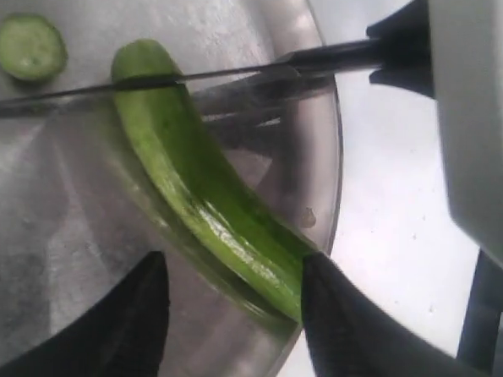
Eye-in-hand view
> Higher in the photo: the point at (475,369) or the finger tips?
The finger tips
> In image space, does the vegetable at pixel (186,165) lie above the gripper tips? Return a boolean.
True
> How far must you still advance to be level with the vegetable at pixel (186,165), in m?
0.029 m
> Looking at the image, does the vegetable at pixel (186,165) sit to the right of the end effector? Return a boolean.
False
